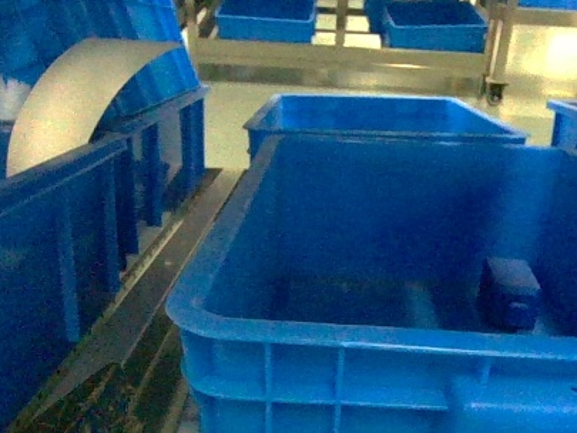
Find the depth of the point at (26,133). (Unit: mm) It's roughly 547 millimeters from the lens.
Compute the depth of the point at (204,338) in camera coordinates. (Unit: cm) The depth is 20.5 centimeters.
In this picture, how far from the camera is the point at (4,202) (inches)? 14.6 inches, roughly.
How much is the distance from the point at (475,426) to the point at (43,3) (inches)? The distance is about 23.1 inches.
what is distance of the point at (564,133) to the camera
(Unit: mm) I'd estimate 950 millimeters.
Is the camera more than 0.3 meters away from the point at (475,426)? nope
